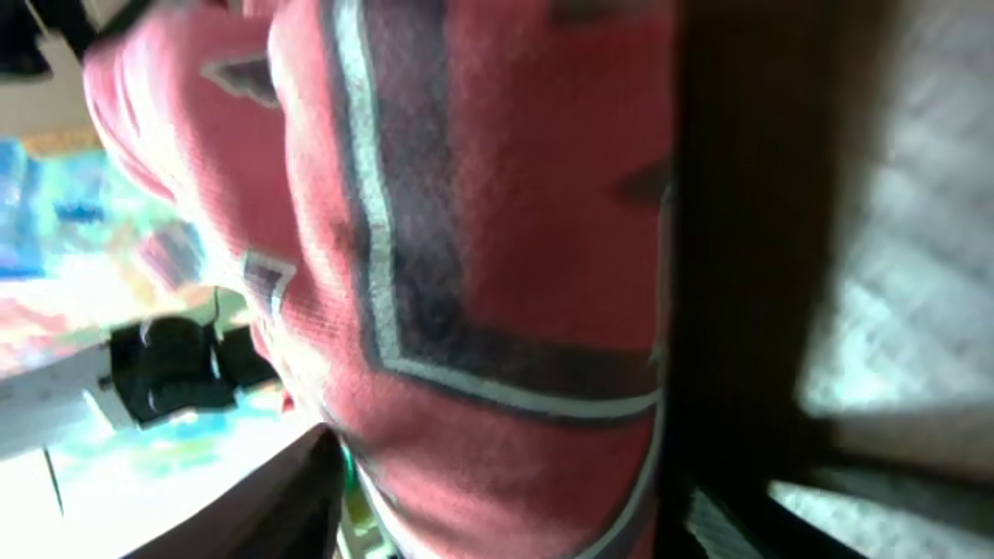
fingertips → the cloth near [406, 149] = 6.1 cm.
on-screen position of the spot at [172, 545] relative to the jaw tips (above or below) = Below.
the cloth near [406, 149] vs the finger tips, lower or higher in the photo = Higher.
